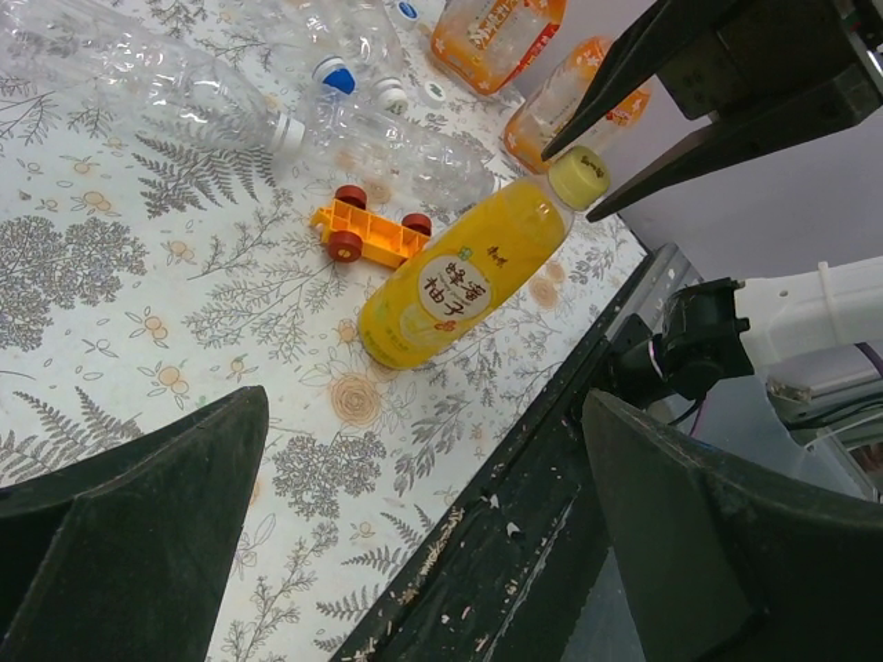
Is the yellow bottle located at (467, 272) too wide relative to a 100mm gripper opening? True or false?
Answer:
false
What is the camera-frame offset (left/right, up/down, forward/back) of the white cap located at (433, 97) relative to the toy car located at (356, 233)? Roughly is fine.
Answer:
right by 62mm, up by 183mm, forward by 169mm
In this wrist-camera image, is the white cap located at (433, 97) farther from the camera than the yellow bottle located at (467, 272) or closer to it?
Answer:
farther
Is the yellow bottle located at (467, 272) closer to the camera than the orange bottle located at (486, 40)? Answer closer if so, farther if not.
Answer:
closer
